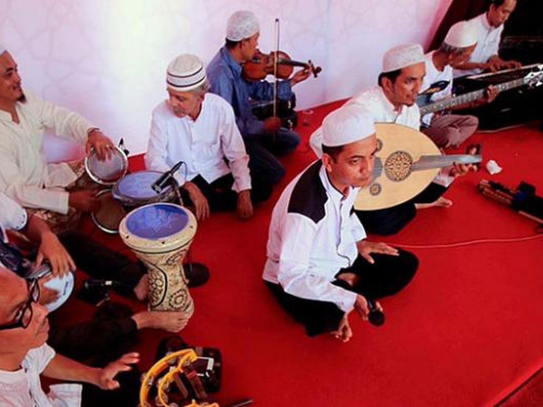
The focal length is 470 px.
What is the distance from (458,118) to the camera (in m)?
3.82

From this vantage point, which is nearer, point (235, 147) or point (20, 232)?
point (20, 232)

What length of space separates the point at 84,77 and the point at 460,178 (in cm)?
289

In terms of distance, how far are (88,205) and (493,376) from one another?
2.22 metres

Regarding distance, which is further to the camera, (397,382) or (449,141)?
(449,141)

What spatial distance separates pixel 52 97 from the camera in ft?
11.0

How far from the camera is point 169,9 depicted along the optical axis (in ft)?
11.5

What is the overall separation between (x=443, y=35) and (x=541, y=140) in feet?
5.32

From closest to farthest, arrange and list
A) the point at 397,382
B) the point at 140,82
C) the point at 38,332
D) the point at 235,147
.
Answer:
the point at 38,332 < the point at 397,382 < the point at 235,147 < the point at 140,82

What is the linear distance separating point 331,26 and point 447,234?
247cm

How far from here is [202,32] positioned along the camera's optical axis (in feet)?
12.3

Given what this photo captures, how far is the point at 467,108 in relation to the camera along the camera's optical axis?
416cm

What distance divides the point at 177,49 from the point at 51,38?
2.96 ft

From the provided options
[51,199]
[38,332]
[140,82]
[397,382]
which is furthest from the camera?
[140,82]

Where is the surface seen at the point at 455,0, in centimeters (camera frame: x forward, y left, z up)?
(479, -190, 210)

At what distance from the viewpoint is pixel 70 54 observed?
3.30 meters

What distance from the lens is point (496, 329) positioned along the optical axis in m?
2.32

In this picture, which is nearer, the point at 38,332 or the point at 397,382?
the point at 38,332

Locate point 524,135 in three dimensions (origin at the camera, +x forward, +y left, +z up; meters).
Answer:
(4.24, -2.32, 0.62)

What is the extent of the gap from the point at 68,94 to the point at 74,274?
67.9 inches

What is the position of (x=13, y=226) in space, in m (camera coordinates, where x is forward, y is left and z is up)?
(2.07, 1.12, -0.10)

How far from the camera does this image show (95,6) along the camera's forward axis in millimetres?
3246

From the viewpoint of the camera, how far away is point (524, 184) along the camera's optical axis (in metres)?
3.15
